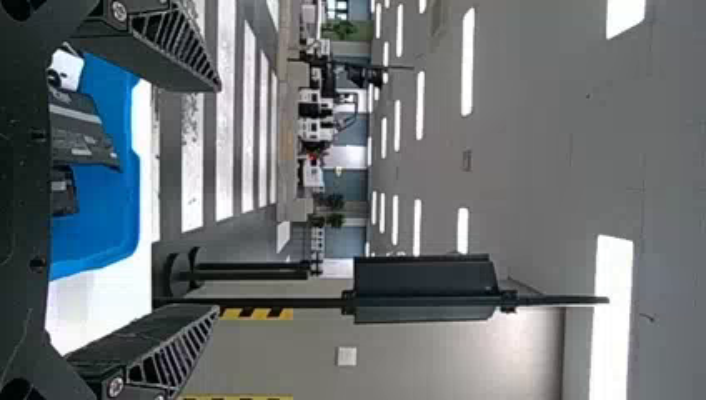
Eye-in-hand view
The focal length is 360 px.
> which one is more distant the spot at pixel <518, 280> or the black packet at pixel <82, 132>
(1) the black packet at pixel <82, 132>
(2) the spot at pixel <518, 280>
2
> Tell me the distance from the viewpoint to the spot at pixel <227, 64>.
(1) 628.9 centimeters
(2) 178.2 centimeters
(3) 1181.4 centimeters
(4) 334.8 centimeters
4
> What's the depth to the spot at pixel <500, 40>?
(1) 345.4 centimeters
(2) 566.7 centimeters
1
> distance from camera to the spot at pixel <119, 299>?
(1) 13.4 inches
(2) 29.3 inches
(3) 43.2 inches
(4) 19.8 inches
4
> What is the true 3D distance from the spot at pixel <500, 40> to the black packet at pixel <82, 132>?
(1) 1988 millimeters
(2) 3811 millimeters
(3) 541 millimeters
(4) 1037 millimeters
2
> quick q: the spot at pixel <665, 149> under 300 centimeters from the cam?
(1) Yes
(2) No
1
